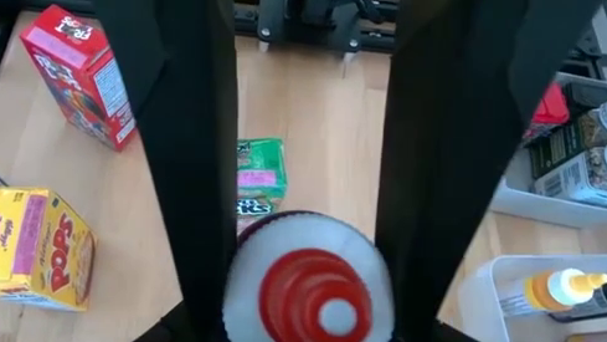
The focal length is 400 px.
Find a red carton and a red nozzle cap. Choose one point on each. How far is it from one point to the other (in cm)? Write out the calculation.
Red carton: pixel (65, 44), depth ≈ 32.1 cm
Red nozzle cap: pixel (317, 315), depth ≈ 5.4 cm
Offset in the image plane ≈ 22.0 cm
Depth offset = 32.1 - 5.4 = 26.7 cm
Distance = √(offset in the image plane² + depth offset²) = √(22.0² + 26.7²) = 34.6 cm
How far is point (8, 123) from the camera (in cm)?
42.9
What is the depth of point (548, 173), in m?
0.431
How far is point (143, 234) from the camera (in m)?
0.399
